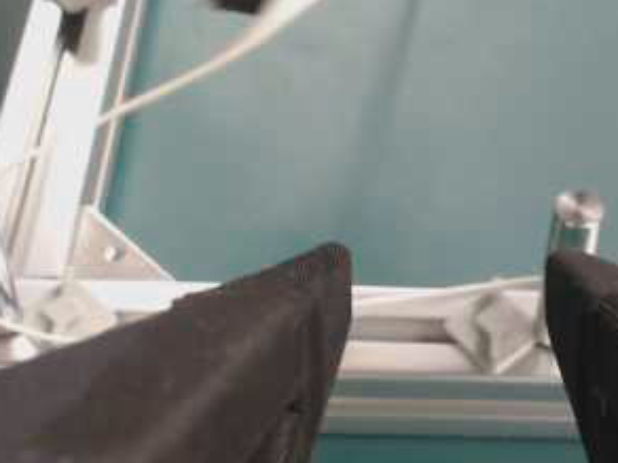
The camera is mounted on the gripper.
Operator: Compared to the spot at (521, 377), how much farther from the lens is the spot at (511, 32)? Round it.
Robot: Roughly 12 cm.
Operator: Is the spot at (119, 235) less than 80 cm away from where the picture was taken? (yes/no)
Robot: Yes.
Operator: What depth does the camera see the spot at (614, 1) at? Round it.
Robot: Roughly 49 cm.
